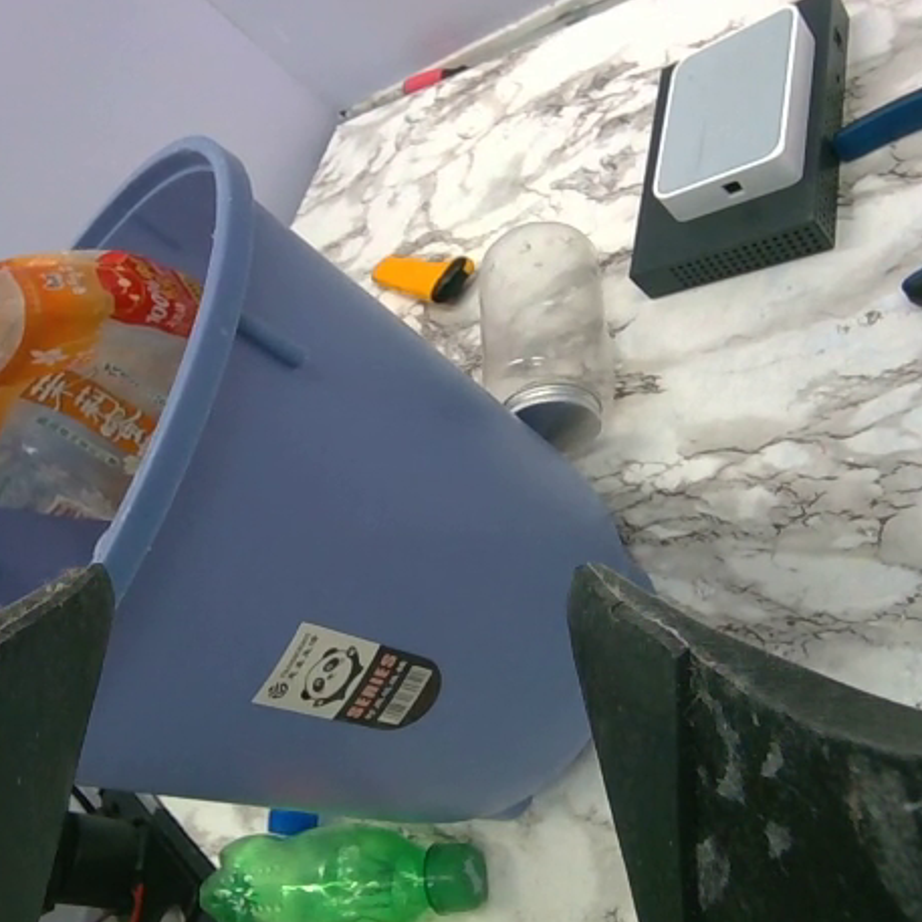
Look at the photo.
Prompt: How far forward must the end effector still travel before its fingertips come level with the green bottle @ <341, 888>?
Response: 1.5 centimeters or so.

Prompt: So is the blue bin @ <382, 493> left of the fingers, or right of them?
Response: Right!

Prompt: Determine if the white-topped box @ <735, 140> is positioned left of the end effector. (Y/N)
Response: N

